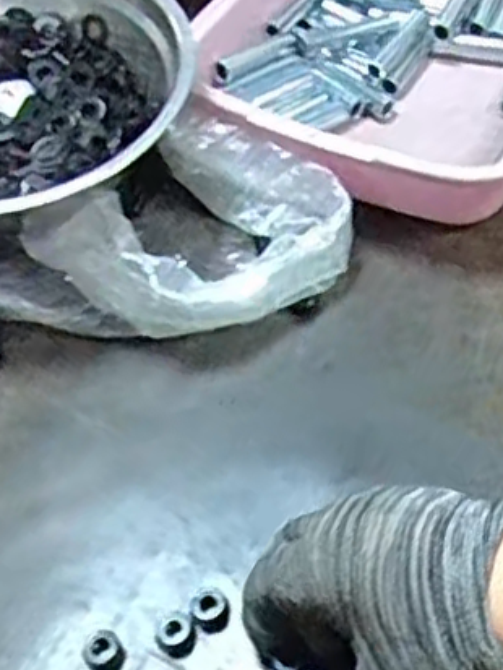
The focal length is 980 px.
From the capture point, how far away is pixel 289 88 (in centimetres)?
63.2

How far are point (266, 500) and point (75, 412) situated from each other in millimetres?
112

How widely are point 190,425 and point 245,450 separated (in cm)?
3.2

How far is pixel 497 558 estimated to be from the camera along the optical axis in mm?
361

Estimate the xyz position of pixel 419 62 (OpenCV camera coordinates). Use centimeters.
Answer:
(11.5, -18.8, 65.8)

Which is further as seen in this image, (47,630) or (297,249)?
(297,249)

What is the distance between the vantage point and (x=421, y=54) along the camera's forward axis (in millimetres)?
659

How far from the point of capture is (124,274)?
50.1 cm

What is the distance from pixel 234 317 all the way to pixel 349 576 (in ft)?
0.619

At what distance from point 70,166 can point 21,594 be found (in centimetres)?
23.5

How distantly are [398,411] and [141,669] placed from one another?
0.175 meters

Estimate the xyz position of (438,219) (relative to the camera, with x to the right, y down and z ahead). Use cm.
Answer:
(10.7, -6.6, 55.1)

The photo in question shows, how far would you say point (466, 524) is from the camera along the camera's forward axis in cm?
36.3

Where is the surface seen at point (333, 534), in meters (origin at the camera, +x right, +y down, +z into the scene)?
(0.031, 0.075, 0.370)

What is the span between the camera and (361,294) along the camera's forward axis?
0.544m

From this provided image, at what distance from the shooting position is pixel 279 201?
557 mm

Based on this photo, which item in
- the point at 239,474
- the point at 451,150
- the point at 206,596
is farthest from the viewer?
the point at 451,150

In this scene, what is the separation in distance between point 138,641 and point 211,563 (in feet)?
0.150

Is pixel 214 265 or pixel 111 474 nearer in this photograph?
pixel 111 474

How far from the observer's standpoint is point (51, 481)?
49.2 centimetres

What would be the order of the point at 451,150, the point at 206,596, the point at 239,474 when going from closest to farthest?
the point at 206,596 < the point at 239,474 < the point at 451,150

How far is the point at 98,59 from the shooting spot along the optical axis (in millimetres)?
599

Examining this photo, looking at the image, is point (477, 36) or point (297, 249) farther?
point (477, 36)
